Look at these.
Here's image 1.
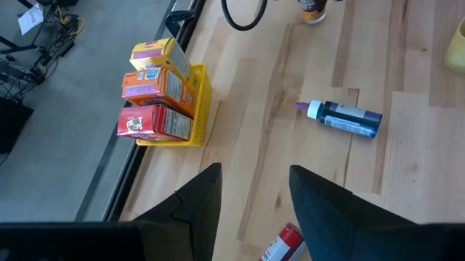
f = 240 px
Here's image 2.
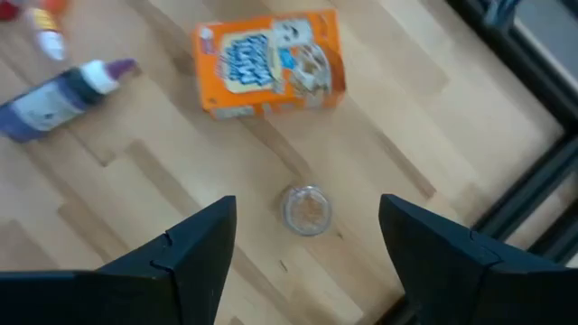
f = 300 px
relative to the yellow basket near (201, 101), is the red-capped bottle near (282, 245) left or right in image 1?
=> right
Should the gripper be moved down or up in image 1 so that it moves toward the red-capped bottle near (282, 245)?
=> down
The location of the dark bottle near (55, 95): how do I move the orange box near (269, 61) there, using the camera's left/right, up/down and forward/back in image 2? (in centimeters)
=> left: 17.7, down: 2.7, forward: 0.1
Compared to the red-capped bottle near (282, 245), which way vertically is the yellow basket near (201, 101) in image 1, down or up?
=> up
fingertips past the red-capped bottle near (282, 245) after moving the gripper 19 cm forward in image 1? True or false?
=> true
